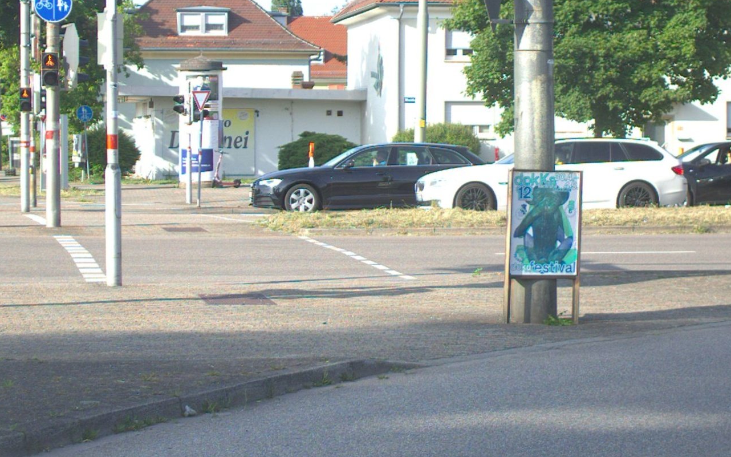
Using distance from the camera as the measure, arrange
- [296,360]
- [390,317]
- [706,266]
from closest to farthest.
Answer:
1. [296,360]
2. [390,317]
3. [706,266]

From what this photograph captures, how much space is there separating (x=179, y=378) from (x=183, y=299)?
6679mm

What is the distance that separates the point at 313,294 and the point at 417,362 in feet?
18.7

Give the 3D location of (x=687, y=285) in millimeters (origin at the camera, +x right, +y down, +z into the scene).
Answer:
(3279, 573, 20033)

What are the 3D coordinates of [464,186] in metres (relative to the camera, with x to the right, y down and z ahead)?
(1.74, -0.73, 34.38)

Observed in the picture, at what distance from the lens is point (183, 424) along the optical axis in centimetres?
1040

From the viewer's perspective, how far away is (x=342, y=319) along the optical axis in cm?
1653

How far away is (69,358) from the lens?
13.1 meters

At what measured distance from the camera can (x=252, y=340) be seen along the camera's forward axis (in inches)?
576

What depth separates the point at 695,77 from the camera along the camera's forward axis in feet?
196

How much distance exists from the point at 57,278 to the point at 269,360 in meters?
8.68

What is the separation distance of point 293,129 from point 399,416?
217 ft

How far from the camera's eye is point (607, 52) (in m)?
56.5

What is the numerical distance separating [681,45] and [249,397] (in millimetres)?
47851

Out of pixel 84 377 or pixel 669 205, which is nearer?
pixel 84 377

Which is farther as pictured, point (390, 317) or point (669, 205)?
point (669, 205)

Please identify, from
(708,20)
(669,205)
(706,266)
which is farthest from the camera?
(708,20)

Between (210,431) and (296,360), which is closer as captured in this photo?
(210,431)

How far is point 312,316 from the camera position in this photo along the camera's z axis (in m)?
16.6

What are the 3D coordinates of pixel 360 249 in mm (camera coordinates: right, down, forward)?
(-67, 276, 25795)

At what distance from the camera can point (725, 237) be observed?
96.5 ft

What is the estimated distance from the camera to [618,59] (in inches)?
2223

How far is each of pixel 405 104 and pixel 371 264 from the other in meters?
48.0
